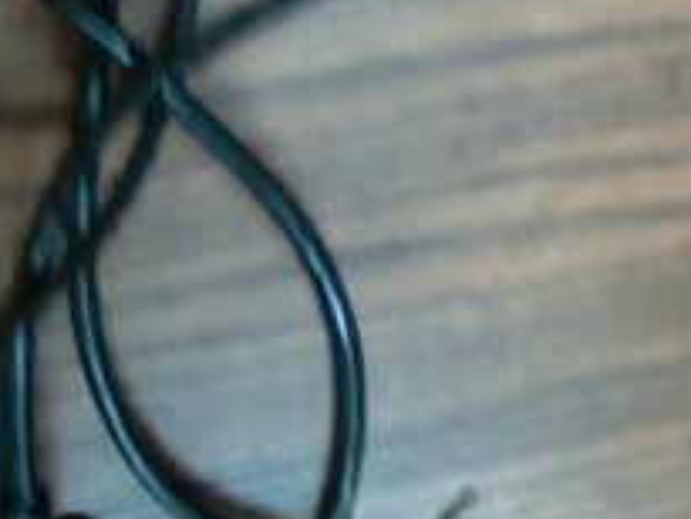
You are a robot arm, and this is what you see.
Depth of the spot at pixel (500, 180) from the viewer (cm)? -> 18.7 cm from the camera.
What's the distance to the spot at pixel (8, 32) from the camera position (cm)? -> 16.5 cm or so.
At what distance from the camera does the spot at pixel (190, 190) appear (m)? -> The camera is 0.177 m from the spot at pixel (190, 190).
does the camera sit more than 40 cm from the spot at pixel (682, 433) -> no
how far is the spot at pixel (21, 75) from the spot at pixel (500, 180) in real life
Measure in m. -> It's about 0.081 m.
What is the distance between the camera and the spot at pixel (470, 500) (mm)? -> 203 mm, roughly.
